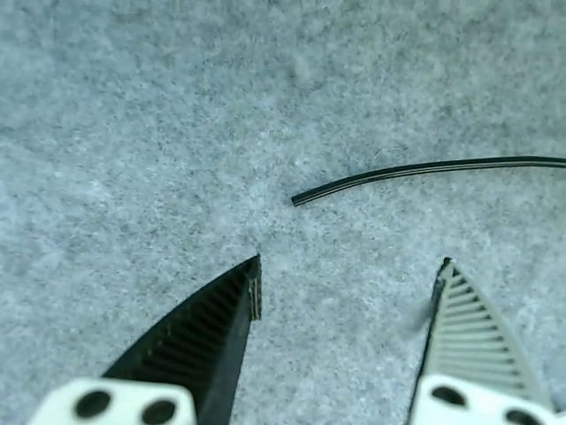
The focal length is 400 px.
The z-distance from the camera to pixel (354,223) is fifteen centimetres.
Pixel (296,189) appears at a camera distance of fifteen centimetres.
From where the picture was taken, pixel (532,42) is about fourteen centimetres away.
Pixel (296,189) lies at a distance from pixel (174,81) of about six centimetres.
